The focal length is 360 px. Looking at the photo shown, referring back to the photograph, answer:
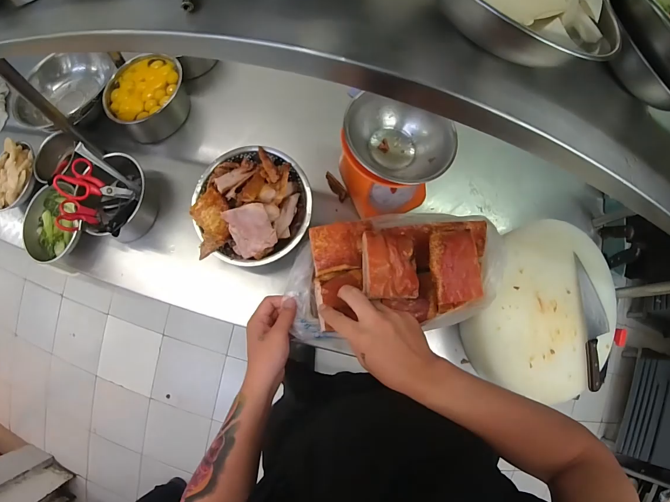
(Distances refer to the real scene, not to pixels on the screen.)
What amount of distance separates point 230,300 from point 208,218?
17.7 cm

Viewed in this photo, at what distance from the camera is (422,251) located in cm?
54.4

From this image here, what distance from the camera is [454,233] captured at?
49.9 centimetres

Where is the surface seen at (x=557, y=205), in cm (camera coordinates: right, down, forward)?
(53.1, -11.5, 74.4)

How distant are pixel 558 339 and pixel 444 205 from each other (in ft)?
1.178

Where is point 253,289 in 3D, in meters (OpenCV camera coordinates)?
(-0.150, 0.071, 0.657)

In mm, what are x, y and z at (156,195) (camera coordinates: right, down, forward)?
(-364, -118, 673)

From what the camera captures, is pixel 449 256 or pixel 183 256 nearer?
pixel 449 256

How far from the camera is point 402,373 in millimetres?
410

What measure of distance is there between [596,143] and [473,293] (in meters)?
0.297

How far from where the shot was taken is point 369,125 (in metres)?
0.560

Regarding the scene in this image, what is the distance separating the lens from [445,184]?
2.394 ft

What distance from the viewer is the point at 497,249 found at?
520 mm

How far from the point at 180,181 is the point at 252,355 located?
1.365 ft

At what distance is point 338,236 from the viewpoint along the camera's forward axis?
0.528 m

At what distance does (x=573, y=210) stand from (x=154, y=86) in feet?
3.206

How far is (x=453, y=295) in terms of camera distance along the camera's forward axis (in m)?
0.500

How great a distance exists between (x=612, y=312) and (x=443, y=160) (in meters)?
0.510

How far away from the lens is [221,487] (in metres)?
0.381

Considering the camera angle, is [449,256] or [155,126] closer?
[449,256]
